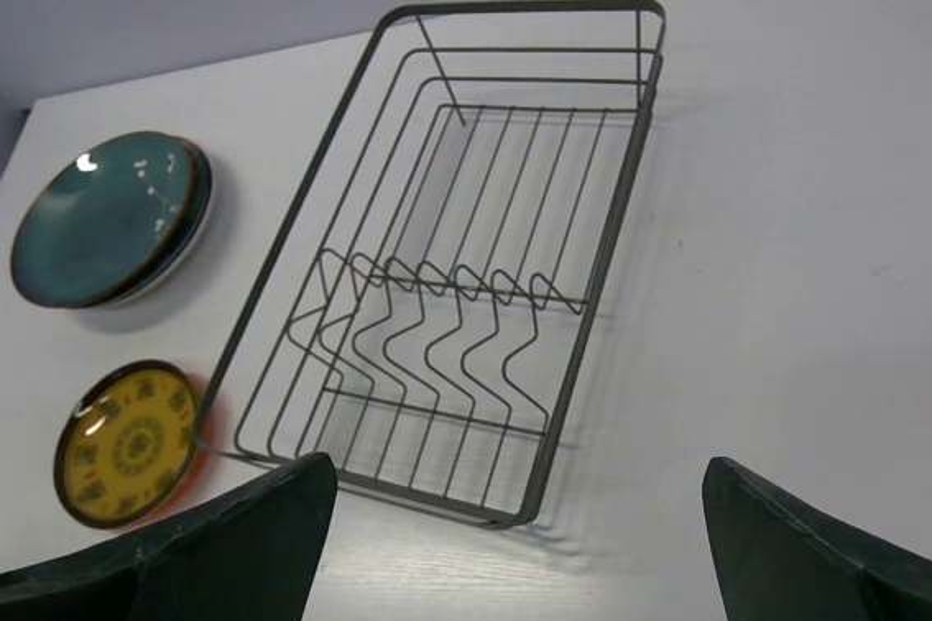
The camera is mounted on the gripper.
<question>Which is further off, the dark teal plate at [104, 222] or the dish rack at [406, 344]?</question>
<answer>dark teal plate</answer>
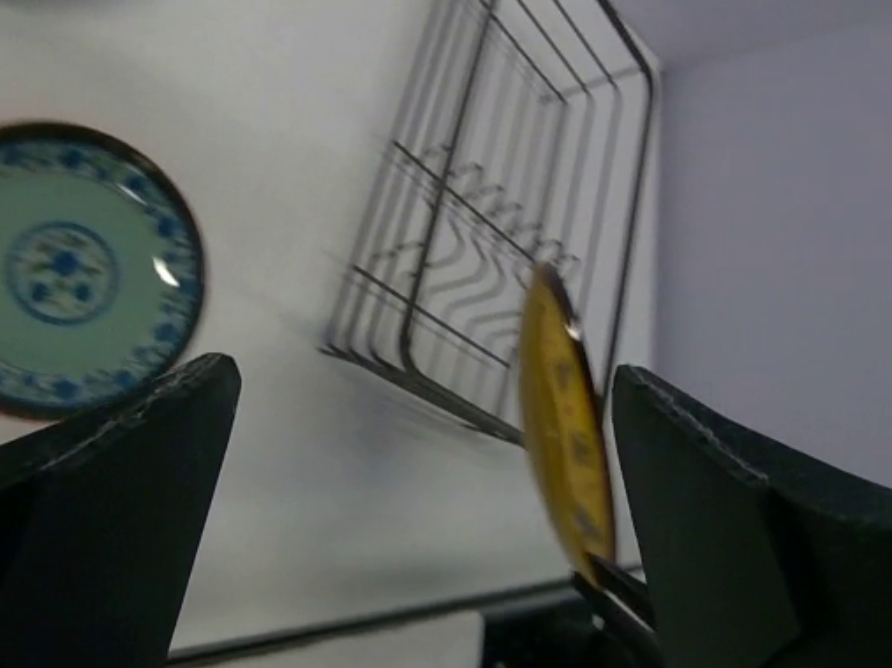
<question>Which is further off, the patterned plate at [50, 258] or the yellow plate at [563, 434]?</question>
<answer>patterned plate</answer>
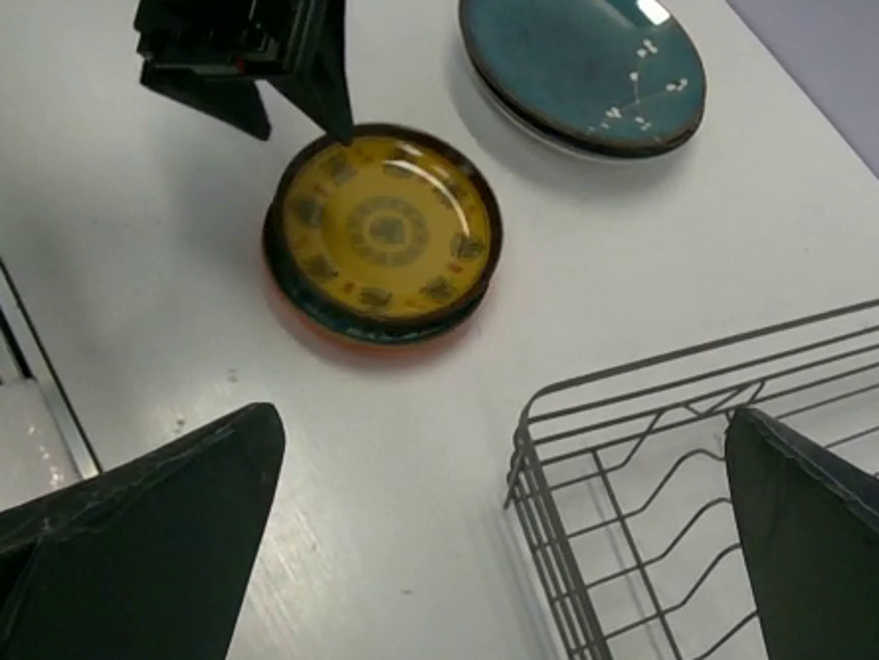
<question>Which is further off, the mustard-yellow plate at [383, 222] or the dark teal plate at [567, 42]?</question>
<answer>dark teal plate</answer>
